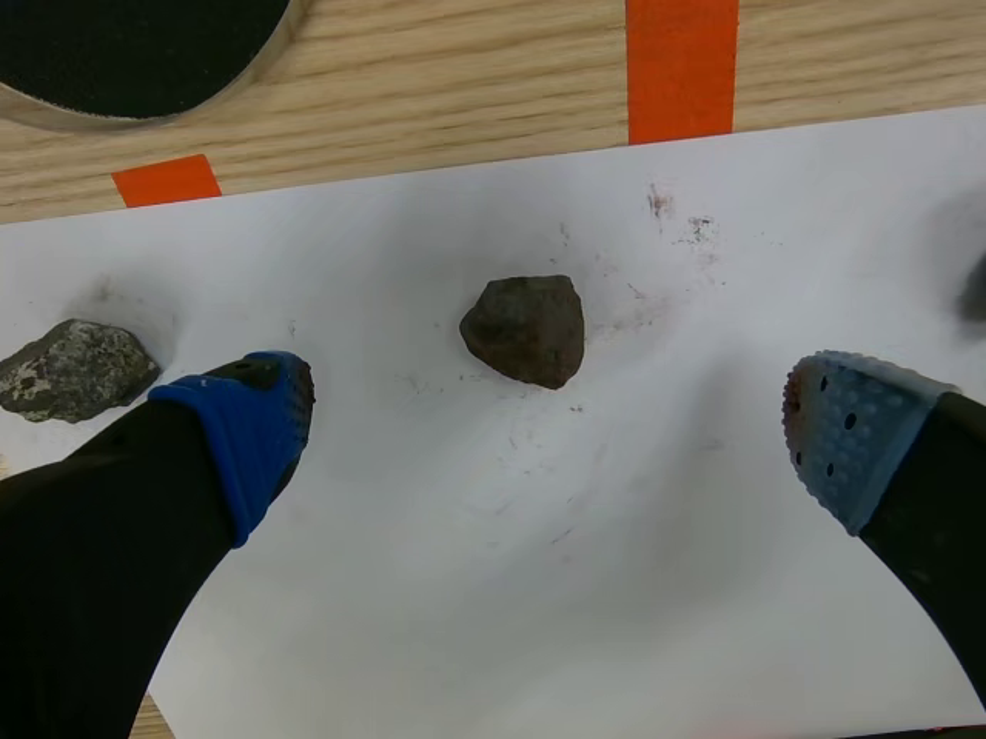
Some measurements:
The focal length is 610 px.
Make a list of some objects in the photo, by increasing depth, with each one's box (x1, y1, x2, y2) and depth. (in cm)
round black disc: [0, 0, 290, 119]; 10.7 cm
orange tape strip: [627, 0, 740, 143]; 11.1 cm
brown rock: [459, 276, 585, 390]; 11.4 cm
orange tape strip: [112, 154, 222, 208]; 12.1 cm
gray speckled rock: [0, 320, 160, 423]; 12.2 cm
white paper sheet: [0, 109, 986, 739]; 16.7 cm

